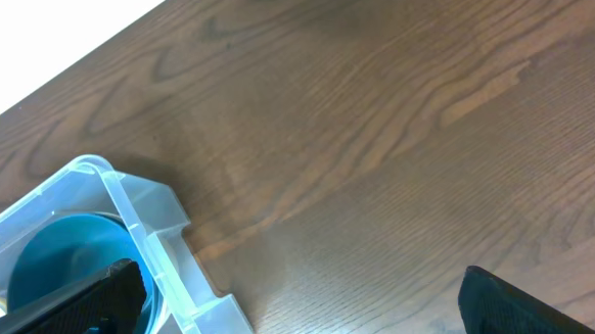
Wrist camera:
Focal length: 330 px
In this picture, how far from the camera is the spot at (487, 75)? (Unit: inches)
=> 15.0 inches.
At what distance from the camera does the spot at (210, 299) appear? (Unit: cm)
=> 39.9 centimeters.
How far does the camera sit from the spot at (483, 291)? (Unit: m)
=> 0.081 meters.
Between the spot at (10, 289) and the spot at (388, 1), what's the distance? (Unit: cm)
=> 53.7 centimeters.
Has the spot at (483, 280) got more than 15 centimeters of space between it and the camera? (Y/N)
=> N.
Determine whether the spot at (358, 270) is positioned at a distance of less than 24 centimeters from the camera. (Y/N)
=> N.
